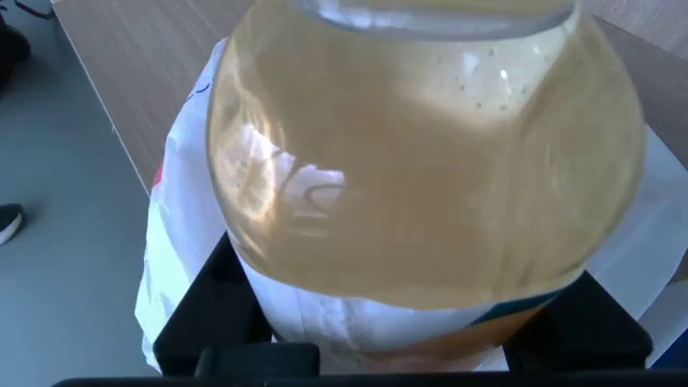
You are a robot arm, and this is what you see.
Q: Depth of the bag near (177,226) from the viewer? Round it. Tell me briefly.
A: From the lens, the bag near (177,226) is about 16 cm away.
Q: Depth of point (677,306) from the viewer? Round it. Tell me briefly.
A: From the lens, point (677,306) is about 17 cm away.
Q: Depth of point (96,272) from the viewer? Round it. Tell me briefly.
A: From the lens, point (96,272) is about 94 cm away.
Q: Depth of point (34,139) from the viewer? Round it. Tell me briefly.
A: From the lens, point (34,139) is about 121 cm away.
